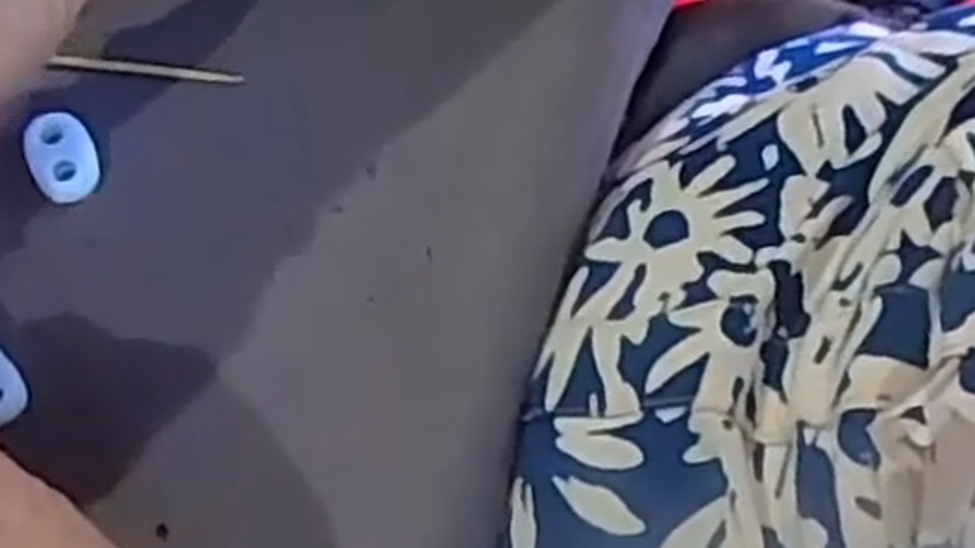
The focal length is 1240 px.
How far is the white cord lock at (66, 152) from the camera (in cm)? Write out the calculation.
Edge pixels: (61, 110), (61, 205)
True span ≈ 2.2 cm
Span in the image = 205 - 110 = 95 px
Distance from the camera = focal length · true span / span in the image = 1240 · 2.2 / 95 = 28.7 cm
